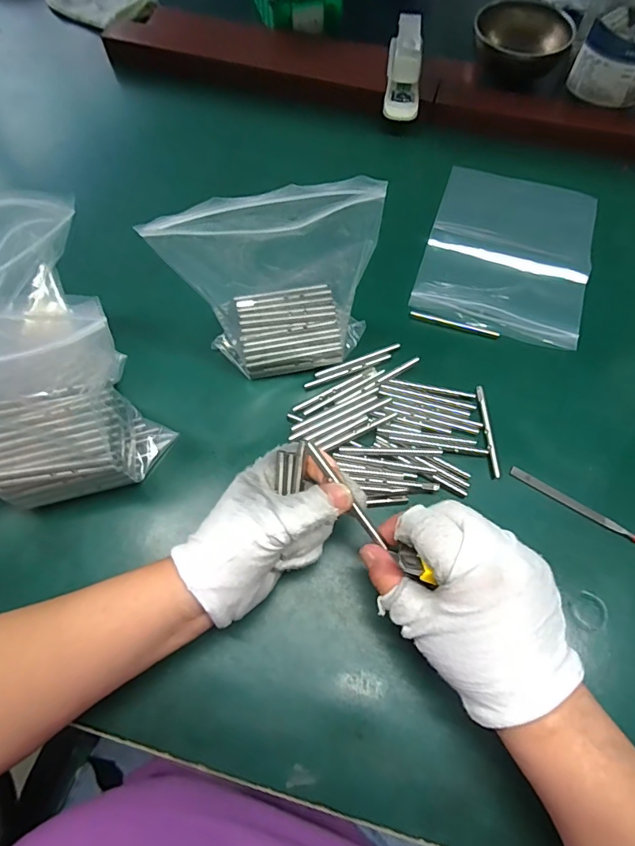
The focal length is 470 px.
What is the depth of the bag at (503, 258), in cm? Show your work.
Edge pixels: (427, 241), (589, 275)
True size ≈ 16.0 cm
Size in the image = √((589 - 427)² + (275 - 241)²) = 166 px
Depth = focal length · true size / size in the image = 470 · 16.0 / 166 = 45.3 cm
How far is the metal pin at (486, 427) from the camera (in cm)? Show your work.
Edge pixels: (478, 385), (497, 479)
True size ≈ 7.6 cm
Size in the image = √((497 - 478)² + (479 - 385)²) = 96 px
Depth = focal length · true size / size in the image = 470 · 7.6 / 96 = 37.2 cm
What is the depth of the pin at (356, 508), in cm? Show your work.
Edge pixels: (306, 442), (386, 550)
True size ≈ 8.0 cm
Size in the image = √((386 - 306)² + (550 - 442)²) = 134 px
Depth = focal length · true size / size in the image = 470 · 8.0 / 134 = 28.1 cm
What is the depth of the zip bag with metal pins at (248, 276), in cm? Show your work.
Edge pixels: (134, 229), (379, 229)
True size ≈ 17.6 cm
Size in the image = 379 - 134 = 245 px
Depth = focal length · true size / size in the image = 470 · 17.6 / 245 = 33.8 cm
